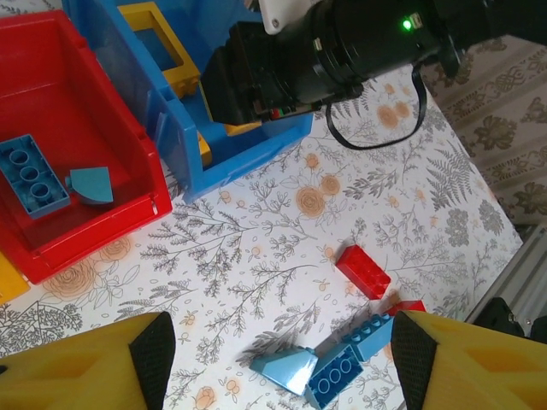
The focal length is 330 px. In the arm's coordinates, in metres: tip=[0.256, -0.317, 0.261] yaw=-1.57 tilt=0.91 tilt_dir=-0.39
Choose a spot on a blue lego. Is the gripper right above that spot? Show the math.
Blue lego: at (27, 171)
Going straight down, the gripper lands at: (164, 331)
Gap right in the image ≈ -0.124 m
Gap up in the image ≈ 0.123 m
Image right, in the arm's axes = (cos(yaw), sin(yaw)) = (cos(-1.57), sin(-1.57)) = (0.001, -1.000)
Image up, in the arm's axes = (-sin(yaw), cos(yaw)) = (1.000, 0.001)
Move = gap right × image right + gap up × image up = -0.124 × (0.001, -1.000) + 0.123 × (1.000, 0.001) = (0.123, 0.124) m
Target = tip + move = (0.256, -0.317) + (0.123, 0.124) = (0.379, -0.193) m
Distance to move = √(0.123² + 0.124²) = 0.175 m
Lined up (within 0.02 m)? 0.175 ≥ 0.02, so no
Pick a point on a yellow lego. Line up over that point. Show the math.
Yellow lego: at (143, 16)
Going straight down, the gripper lands at: (164, 331)
Gap right in the image ≈ -0.061 m
Gap up in the image ≈ 0.316 m
Image right, in the arm's axes = (cos(yaw), sin(yaw)) = (cos(-1.57), sin(-1.57)) = (0.001, -1.000)
Image up, in the arm's axes = (-sin(yaw), cos(yaw)) = (1.000, 0.001)
Move = gap right × image right + gap up × image up = -0.061 × (0.001, -1.000) + 0.316 × (1.000, 0.001) = (0.316, 0.061) m
Target = tip + move = (0.256, -0.317) + (0.316, 0.061) = (0.572, -0.256) m
Distance to move = √(0.316² + 0.061²) = 0.322 m
Lined up already (within 0.02 m)? 0.322 ≥ 0.02, so no
